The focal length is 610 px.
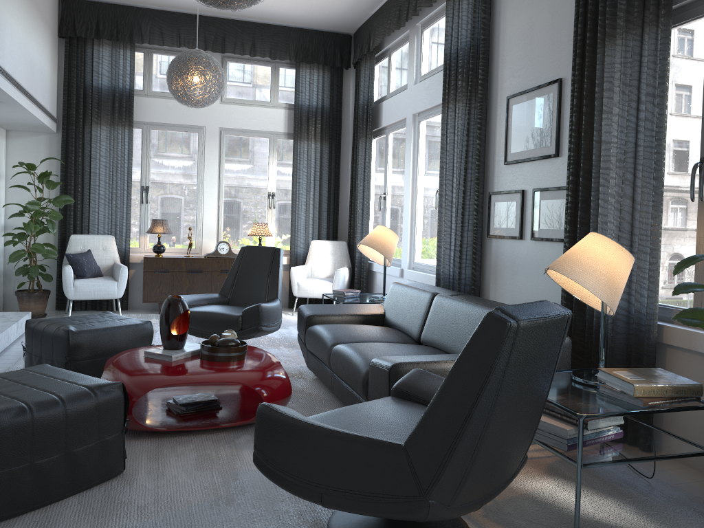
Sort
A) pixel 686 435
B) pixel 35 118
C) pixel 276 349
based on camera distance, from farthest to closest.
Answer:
pixel 35 118 → pixel 276 349 → pixel 686 435

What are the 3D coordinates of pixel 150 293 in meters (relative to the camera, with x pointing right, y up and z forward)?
(-2.10, -0.56, 6.38)

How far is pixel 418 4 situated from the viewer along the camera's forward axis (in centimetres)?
530

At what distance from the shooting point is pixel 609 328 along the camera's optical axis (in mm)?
2988

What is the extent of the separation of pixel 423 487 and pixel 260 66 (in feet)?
20.6

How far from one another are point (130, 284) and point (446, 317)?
4.50 metres

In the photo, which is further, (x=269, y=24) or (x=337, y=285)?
(x=269, y=24)

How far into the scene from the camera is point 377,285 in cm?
660

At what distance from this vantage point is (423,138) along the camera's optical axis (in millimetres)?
5685

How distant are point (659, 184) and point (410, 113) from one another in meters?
3.32

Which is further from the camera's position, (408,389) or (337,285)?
(337,285)

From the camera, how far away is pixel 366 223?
21.8 ft

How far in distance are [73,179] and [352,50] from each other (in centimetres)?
354

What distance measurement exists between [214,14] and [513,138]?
4.19m

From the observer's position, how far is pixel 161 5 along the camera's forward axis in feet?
21.5

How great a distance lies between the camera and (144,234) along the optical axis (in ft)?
22.3

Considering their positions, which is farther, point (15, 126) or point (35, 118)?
point (15, 126)

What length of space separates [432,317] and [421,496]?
6.56ft

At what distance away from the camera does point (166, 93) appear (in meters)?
6.82

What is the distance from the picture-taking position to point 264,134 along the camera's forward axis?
7.16 m

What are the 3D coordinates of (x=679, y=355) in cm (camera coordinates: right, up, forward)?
(148, -52, 276)

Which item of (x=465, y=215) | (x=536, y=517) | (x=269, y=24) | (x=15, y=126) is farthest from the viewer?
(x=269, y=24)

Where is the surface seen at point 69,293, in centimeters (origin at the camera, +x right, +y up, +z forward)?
(-271, -51, 583)
